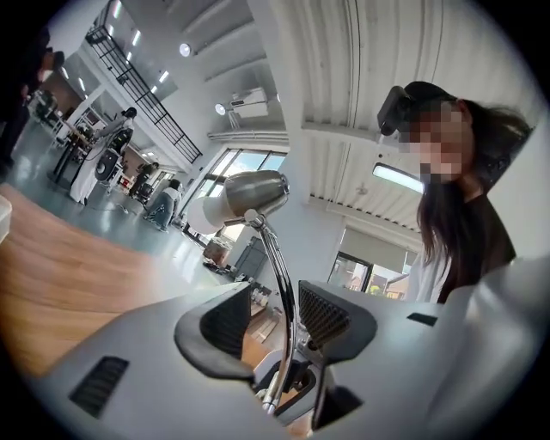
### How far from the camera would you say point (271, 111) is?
4.22 m

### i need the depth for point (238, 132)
5.02 m

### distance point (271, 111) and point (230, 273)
5.71 m

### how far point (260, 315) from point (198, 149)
7.40 m

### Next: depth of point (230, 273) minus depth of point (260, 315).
0.72 m

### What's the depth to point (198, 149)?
5.64 m

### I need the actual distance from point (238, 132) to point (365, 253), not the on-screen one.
6.41 m

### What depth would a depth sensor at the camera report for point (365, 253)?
2.67 m

